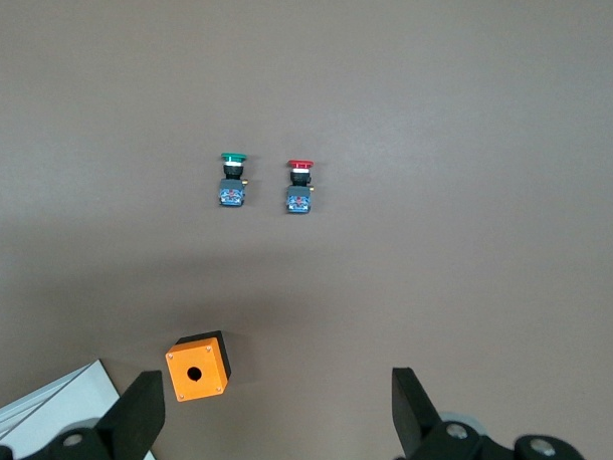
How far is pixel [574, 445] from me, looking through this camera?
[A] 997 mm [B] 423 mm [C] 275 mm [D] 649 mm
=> D
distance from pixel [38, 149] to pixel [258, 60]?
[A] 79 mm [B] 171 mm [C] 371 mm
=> C
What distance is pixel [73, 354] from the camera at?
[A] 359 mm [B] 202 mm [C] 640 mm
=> C
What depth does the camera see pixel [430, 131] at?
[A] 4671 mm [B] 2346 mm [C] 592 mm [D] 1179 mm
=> C
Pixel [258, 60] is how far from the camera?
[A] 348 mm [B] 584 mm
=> B
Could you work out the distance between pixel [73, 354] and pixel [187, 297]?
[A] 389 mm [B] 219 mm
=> B
